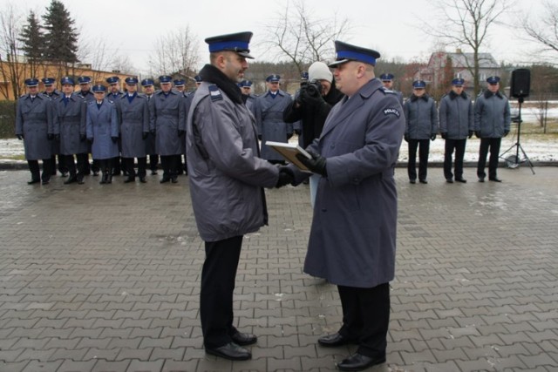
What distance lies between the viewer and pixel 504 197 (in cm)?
918

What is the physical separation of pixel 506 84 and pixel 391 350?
5025 centimetres

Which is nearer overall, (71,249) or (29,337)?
(29,337)

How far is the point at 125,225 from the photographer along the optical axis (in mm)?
7359

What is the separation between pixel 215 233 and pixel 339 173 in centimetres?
91

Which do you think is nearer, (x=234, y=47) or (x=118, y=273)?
(x=234, y=47)

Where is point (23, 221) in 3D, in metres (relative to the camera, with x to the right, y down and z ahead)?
(-3.91, 0.55, 7.62)

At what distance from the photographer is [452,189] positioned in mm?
10016

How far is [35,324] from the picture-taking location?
4020mm

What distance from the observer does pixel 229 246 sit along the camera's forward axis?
3.39 m

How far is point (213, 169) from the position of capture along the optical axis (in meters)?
3.24

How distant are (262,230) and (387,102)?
414 cm

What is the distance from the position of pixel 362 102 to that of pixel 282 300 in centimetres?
213

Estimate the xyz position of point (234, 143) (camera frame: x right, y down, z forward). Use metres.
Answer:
(-0.27, -0.27, 3.09)

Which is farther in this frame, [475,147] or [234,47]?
[475,147]

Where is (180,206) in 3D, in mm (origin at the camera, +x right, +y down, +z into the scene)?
(-1711, 350, 8680)

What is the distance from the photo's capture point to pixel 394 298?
454 centimetres

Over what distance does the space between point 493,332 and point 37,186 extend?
32.2 feet

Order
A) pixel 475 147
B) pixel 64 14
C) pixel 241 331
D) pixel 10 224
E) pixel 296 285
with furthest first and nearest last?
1. pixel 64 14
2. pixel 475 147
3. pixel 10 224
4. pixel 296 285
5. pixel 241 331

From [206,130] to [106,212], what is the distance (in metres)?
5.64

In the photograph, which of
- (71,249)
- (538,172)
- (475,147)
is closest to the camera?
(71,249)

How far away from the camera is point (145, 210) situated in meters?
8.31

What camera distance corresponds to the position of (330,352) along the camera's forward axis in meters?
3.58
